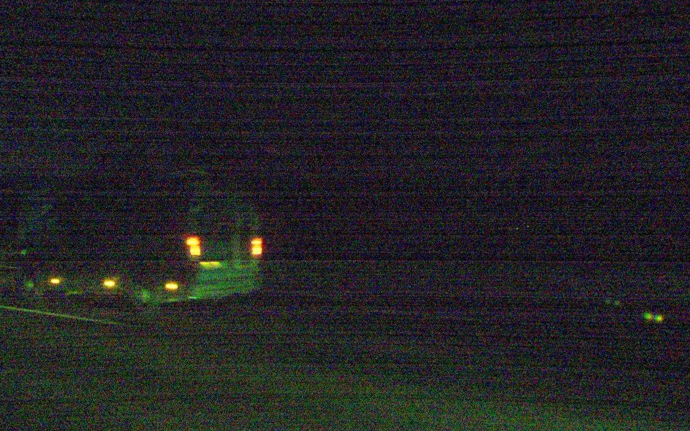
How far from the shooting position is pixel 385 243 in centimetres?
1912

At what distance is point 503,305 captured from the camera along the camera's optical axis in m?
11.1

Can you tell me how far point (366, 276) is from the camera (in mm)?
15787

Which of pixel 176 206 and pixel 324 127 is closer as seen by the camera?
pixel 176 206

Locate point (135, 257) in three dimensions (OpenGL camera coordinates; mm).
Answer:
(-4042, -785, -9252)

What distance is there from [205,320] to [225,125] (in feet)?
71.3

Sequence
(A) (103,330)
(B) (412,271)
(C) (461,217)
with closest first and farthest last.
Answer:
1. (A) (103,330)
2. (B) (412,271)
3. (C) (461,217)

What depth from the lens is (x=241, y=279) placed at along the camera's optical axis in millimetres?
8049

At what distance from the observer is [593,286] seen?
1237cm

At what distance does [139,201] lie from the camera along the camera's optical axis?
30.9 ft

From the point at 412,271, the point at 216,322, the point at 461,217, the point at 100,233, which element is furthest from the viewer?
the point at 461,217

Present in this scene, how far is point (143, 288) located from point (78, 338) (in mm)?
2268

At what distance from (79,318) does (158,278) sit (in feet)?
5.07

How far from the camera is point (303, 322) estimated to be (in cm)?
859

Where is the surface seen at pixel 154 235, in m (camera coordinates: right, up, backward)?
(-3.60, -0.36, -9.09)

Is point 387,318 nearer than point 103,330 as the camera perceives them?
No

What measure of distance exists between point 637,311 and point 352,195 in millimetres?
13050

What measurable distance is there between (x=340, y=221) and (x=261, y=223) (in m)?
12.6

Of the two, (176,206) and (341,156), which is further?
(341,156)

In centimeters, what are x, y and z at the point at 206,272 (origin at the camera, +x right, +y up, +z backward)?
(-241, -95, -839)

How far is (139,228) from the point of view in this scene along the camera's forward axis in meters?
9.29

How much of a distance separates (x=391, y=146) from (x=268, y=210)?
1569 centimetres

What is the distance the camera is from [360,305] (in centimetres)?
1106
